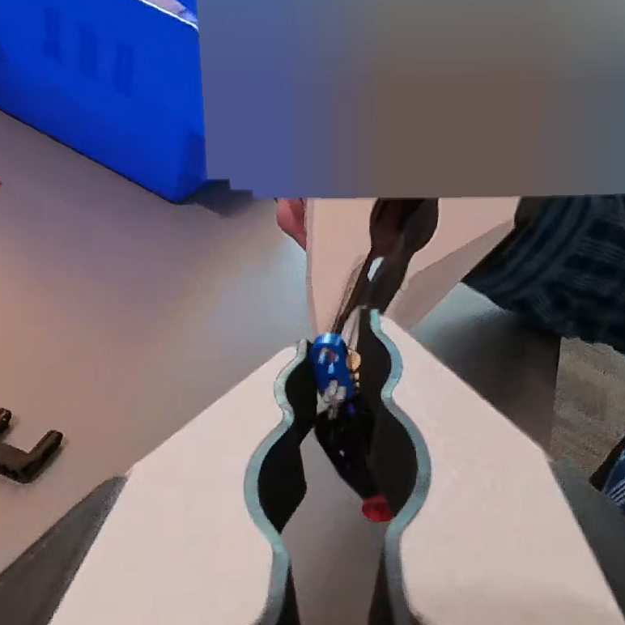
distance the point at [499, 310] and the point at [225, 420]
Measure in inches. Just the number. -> 13.9
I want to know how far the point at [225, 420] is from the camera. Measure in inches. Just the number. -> 4.1
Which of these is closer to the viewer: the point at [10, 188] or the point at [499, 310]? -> point at [10, 188]
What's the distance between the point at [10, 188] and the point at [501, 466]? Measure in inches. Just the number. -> 13.8
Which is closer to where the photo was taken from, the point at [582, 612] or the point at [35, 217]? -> point at [582, 612]
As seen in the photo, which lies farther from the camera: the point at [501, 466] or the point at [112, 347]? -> point at [112, 347]
